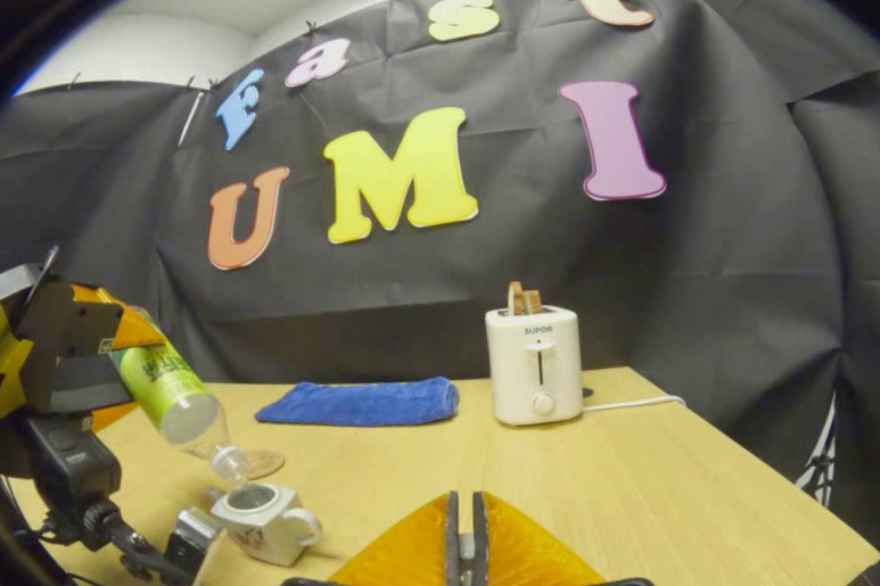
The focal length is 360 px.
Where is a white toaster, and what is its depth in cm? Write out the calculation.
Position in the image: (531, 339)
Edges: (490, 368), (580, 361)
Size in the image = sqrt((580 - 490)^2 + (368 - 361)^2) = 90 px
True size ≈ 12.0 cm
Depth = focal length * true size / size in the image = 360 * 12.0 / 90 = 48.0 cm
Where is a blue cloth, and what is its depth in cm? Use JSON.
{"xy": [359, 404], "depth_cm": 58.3}
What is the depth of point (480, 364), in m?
0.73
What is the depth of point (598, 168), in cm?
57.2
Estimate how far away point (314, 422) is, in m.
0.53
